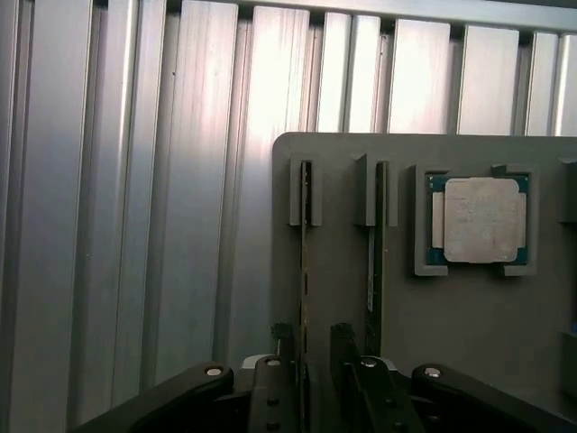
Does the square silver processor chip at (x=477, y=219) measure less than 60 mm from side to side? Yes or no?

yes

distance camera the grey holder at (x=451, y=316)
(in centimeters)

roughly 19.3 cm

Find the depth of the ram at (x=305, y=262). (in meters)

roughly 0.178 m

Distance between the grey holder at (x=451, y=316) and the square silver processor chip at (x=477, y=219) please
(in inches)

roughly 2.2 in

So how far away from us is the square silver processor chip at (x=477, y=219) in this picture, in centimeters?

roughly 17.9 cm

